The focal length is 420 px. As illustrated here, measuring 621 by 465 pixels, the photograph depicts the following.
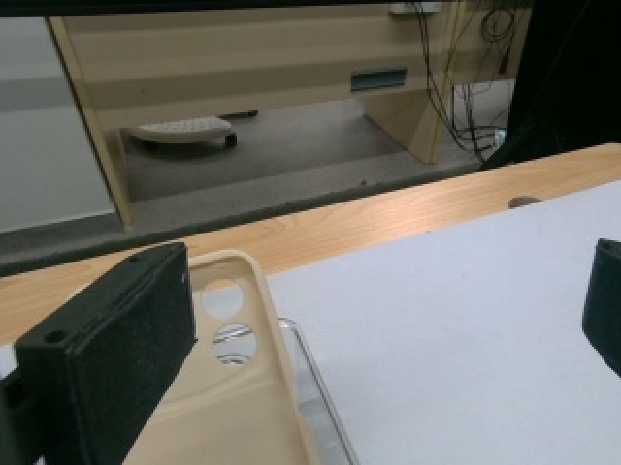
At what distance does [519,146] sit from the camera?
4.703ft

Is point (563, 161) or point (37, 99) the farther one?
point (37, 99)

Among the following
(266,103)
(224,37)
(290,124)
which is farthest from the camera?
(290,124)

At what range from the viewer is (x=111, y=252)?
1314 millimetres

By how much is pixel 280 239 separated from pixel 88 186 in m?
1.105

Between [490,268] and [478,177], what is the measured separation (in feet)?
0.616

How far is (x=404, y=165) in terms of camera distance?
173.4 cm

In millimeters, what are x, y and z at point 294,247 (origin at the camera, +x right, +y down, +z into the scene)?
(-14, 13, 383)

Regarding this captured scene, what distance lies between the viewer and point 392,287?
0.313 metres

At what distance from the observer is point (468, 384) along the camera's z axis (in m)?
0.247

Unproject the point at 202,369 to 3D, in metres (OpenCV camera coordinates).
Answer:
(-0.045, 0.057, 0.180)

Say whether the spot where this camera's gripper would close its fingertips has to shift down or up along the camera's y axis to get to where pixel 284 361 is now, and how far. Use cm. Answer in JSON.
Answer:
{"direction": "down", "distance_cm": 4.7}

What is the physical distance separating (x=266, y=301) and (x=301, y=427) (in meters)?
0.053

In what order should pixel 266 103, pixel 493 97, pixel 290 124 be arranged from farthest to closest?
1. pixel 290 124
2. pixel 493 97
3. pixel 266 103

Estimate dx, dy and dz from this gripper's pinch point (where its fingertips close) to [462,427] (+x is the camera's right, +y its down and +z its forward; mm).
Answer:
(66, 101, 114)

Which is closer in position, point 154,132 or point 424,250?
point 424,250

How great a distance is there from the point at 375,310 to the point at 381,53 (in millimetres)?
1296

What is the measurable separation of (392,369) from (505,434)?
0.234 ft

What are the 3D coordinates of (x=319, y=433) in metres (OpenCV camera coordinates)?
(0.005, 0.109, 0.227)

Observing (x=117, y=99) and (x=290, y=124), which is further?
(x=290, y=124)

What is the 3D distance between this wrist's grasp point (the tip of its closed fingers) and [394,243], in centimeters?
24.6

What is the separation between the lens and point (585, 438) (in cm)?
21.8

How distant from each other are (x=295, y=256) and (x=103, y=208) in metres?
1.168

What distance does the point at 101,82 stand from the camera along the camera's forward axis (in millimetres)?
1178

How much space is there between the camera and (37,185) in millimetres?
1234

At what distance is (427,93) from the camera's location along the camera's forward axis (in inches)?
62.37

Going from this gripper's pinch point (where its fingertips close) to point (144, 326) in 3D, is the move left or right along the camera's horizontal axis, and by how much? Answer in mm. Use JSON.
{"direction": "left", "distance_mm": 47}
